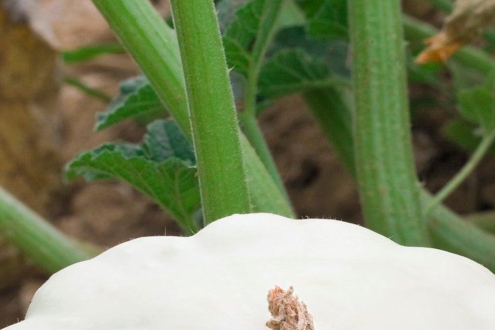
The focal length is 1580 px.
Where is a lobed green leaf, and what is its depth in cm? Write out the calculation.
Position in the image: (149, 170)
Opposite edges: (81, 153), (198, 187)
Size in the image = √((198 - 81)² + (187 - 153)²) = 122 px
Physical size ≈ 4.1 cm
Depth = focal length × physical size / size in the image = 1580 × 4.1 / 122 = 53.1 cm
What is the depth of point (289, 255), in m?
0.46
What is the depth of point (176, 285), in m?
0.45
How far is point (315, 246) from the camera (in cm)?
46.8
